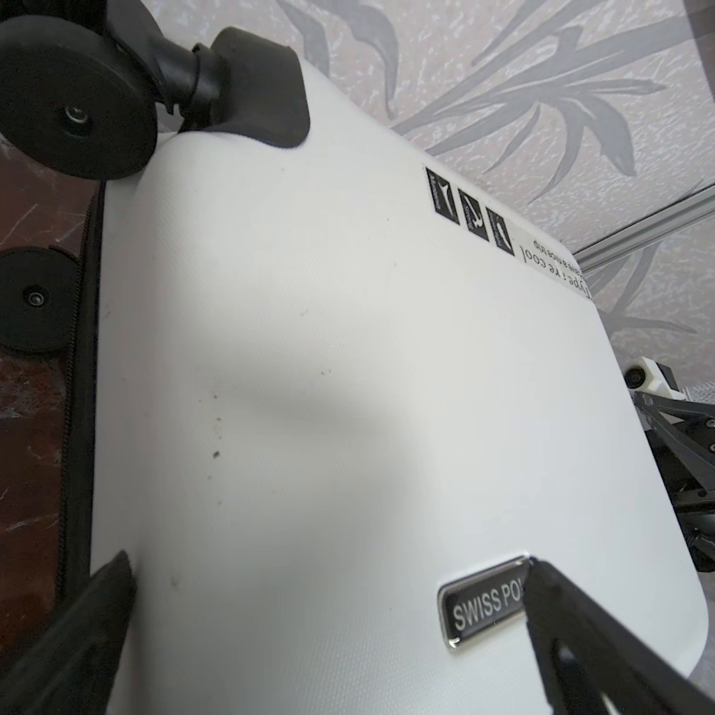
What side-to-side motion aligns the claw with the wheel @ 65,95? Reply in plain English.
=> The off-center distance of the wheel @ 65,95 from the gripper centerline is 8.0 cm to the left.
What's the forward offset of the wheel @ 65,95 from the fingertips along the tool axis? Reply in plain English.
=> The gripper's remaining advance to be level with the wheel @ 65,95 is 8.4 cm.
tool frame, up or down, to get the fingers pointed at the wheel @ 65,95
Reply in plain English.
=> In the end effector's frame, pointing straight at the wheel @ 65,95 requires the gripper to move up.
